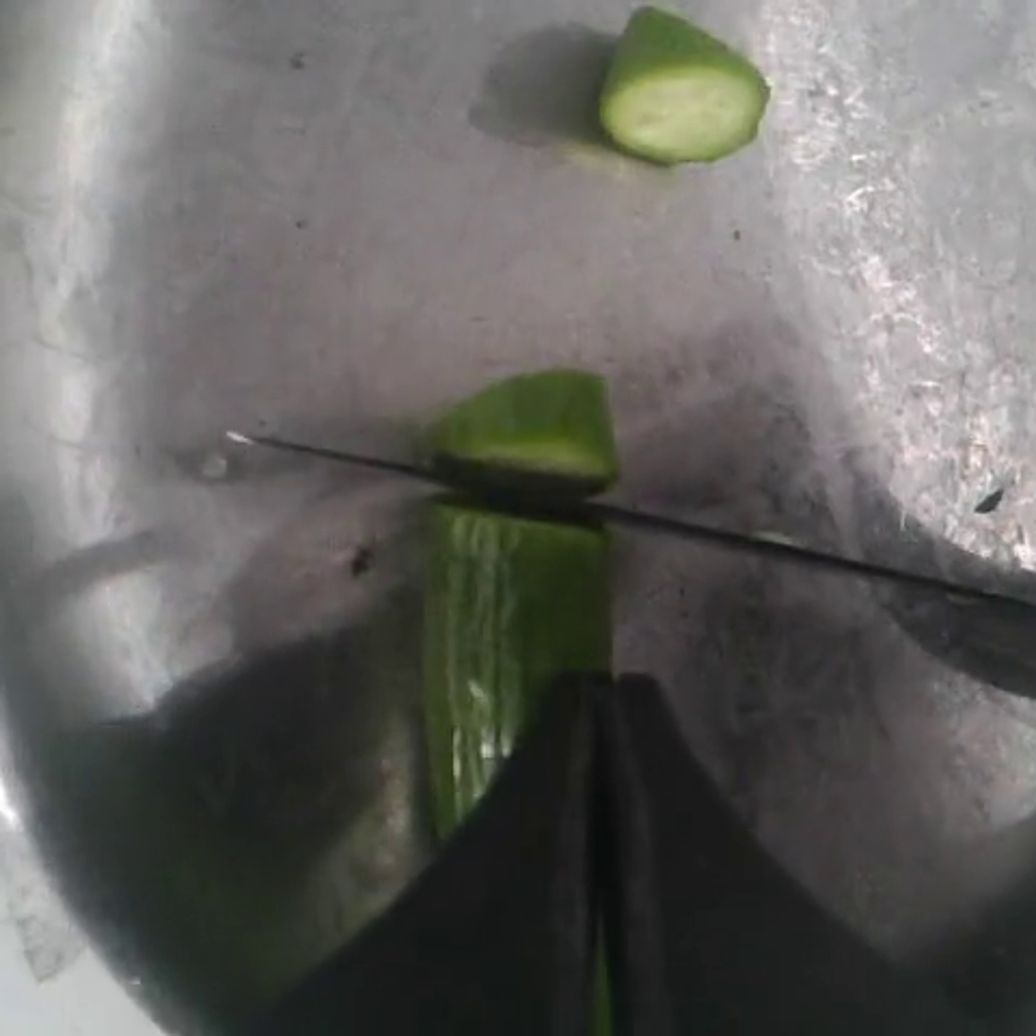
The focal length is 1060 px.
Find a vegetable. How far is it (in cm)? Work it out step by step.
Location: (683, 98)
Edge pixels: (609, 68), (759, 122)
Apparent size = √((759 - 609)² + (122 - 68)²) = 159 px
Real size ≈ 2.2 cm
Distance = focal length · real size / apparent size = 1060 · 2.2 / 159 = 14.7 cm
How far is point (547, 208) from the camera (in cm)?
15.3
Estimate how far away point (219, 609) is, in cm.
12.8
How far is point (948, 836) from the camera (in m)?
0.181
